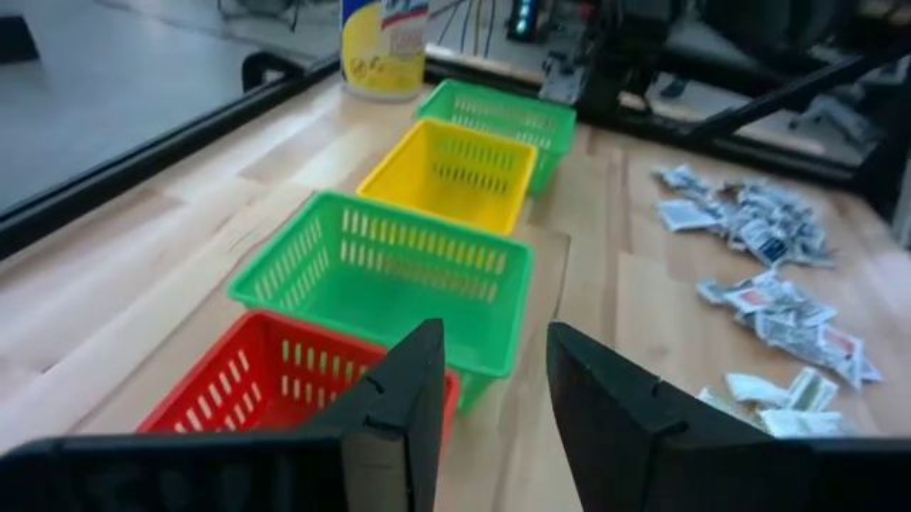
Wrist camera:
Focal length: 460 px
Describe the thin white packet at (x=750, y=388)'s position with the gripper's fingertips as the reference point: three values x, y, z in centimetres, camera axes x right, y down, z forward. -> (18.5, 6.8, 19.6)
